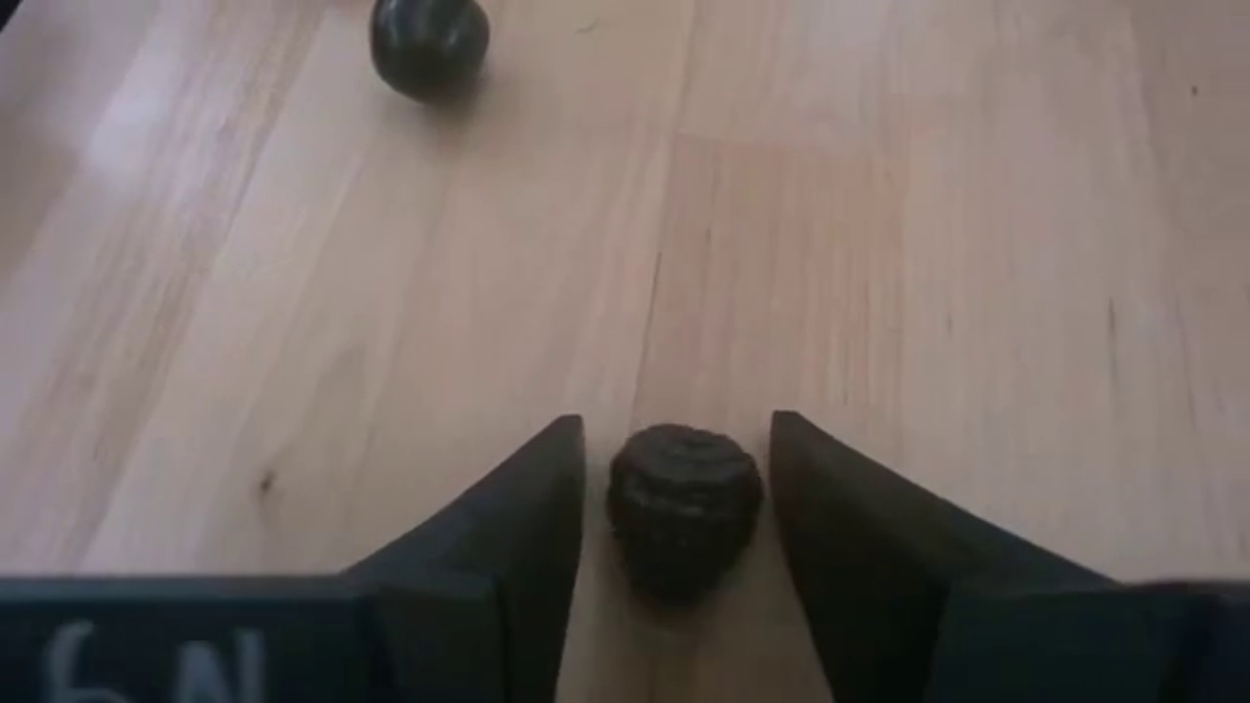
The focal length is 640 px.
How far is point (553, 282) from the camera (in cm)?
12.1
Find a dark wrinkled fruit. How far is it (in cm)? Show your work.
Pixel: (682, 502)
Edge pixels: (610, 514), (756, 514)
Size in the image = 756 - 610 = 146 px
True size: about 2.3 cm
Distance from the camera = focal length * true size / size in the image = 640 * 2.3 / 146 = 10.1 cm
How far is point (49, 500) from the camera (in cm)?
11.3
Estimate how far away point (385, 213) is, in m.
0.128
